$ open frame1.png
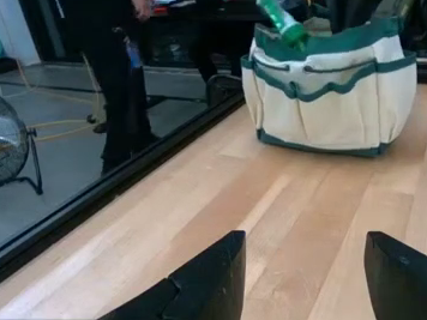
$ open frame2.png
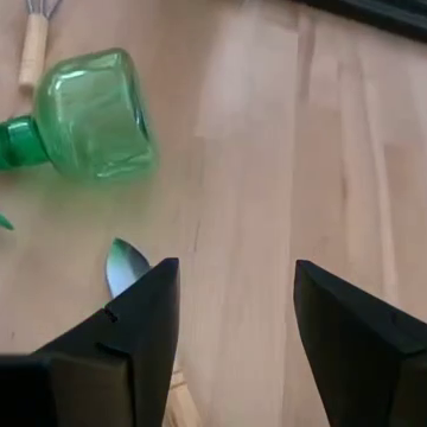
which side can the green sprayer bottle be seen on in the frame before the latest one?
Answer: right
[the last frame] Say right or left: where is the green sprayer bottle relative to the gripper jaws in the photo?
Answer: left
